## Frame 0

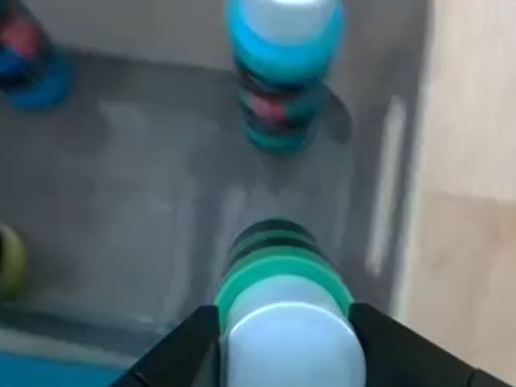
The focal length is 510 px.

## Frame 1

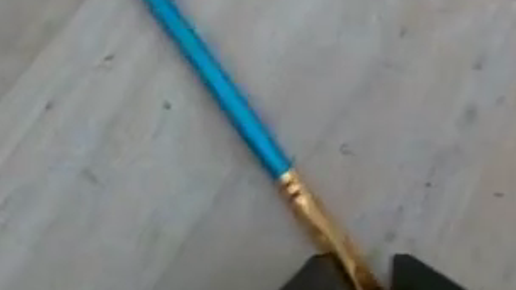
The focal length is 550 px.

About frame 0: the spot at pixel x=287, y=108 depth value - 0.181 m.
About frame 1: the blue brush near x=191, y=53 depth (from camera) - 0.099 m.
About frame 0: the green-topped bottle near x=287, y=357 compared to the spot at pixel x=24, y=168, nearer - The green-topped bottle near x=287, y=357.
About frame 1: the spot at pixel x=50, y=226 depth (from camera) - 0.092 m.
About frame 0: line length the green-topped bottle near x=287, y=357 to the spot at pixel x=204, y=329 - 0.016 m.
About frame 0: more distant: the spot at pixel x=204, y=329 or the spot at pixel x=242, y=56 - The spot at pixel x=242, y=56.
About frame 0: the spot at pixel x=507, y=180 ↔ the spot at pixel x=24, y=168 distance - 0.211 m.
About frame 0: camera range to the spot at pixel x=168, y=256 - 0.217 m.
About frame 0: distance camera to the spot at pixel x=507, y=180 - 0.222 m.
